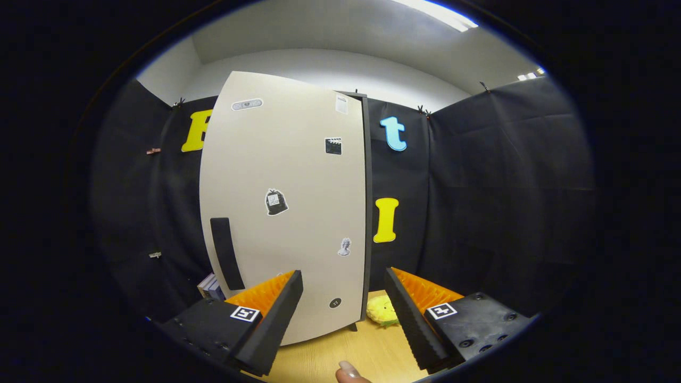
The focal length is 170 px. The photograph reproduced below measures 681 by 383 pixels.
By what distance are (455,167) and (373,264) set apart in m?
0.83

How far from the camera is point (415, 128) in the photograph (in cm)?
103.0

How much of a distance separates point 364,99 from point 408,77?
120.0 cm

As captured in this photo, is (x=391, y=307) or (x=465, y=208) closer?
(x=391, y=307)

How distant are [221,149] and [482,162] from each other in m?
1.06

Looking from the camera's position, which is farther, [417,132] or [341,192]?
[417,132]

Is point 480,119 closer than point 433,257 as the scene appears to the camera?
Yes

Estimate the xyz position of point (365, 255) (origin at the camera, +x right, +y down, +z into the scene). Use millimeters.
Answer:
(51, 164, 413)

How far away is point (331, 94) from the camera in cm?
34.8

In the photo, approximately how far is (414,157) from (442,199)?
0.35 metres

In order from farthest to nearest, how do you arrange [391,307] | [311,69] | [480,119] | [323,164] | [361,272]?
[311,69]
[480,119]
[391,307]
[361,272]
[323,164]

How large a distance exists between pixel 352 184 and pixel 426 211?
0.86 m

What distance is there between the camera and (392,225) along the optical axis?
992 mm

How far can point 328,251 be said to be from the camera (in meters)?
0.35

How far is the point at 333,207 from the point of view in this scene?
0.36 metres

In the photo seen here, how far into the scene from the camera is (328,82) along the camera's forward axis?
0.90 meters

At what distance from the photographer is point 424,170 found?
104.5 cm

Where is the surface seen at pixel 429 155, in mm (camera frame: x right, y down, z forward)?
(572, -334, 1054)

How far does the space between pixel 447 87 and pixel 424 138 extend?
38.54 inches

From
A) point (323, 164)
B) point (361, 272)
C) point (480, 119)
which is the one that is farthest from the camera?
point (480, 119)

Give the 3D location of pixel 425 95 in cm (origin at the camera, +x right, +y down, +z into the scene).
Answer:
(67.0, -98.2, 109.1)

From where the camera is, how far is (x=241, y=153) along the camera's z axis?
0.24 m

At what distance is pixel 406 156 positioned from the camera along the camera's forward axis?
1008 mm
